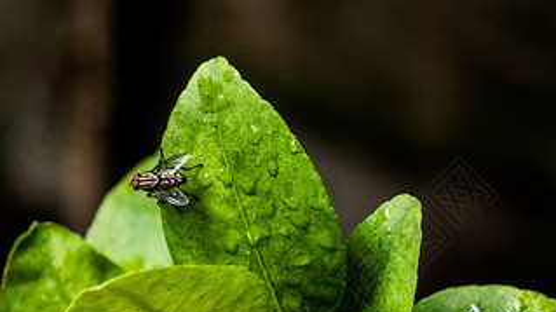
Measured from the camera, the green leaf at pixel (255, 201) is 7 inches away.
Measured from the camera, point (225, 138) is 7 inches away.
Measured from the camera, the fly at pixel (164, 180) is 7 inches away.
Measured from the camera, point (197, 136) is 7 inches away.
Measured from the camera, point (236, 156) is 7 inches away.
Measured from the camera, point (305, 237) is 7 inches away.
